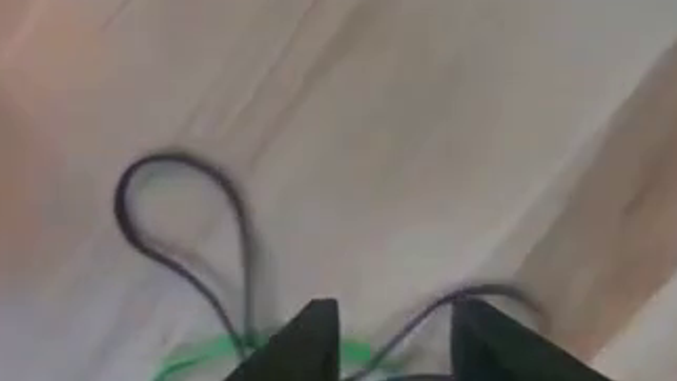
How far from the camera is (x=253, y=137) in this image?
0.605 feet

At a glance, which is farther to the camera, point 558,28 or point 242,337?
point 242,337

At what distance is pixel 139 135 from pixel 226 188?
2.7 cm

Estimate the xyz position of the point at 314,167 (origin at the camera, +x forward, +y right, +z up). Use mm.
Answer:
(185, -7, 6)

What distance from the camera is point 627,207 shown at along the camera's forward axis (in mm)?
183

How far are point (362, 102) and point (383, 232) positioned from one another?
0.036m

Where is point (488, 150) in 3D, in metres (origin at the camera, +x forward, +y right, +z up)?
(0.182, 0.040, 0.011)

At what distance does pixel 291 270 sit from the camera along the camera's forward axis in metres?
0.192

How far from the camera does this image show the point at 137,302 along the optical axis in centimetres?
19.7

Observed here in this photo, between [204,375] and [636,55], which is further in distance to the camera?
[204,375]

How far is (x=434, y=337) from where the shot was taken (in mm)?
194

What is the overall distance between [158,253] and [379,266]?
62 millimetres

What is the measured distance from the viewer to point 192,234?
0.191 metres

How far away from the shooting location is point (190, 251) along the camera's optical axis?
0.192 m

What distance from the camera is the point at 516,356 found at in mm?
82

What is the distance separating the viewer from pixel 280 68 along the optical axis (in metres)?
0.180

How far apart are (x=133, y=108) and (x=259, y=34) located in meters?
0.040

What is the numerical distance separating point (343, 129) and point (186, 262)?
5.9 cm

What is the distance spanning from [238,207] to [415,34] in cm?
6.6

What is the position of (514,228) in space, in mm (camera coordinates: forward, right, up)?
(186, 48, -10)
